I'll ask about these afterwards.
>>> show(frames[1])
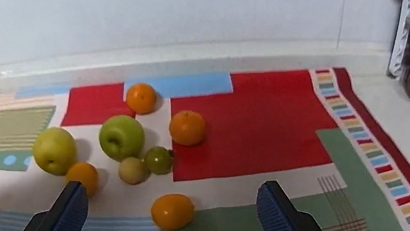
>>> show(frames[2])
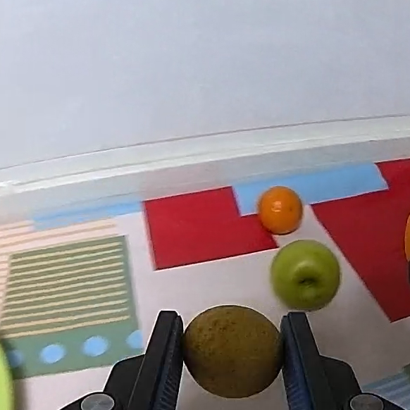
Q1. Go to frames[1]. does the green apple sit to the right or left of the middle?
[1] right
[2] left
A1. 2

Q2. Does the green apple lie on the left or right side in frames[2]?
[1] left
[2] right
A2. 2

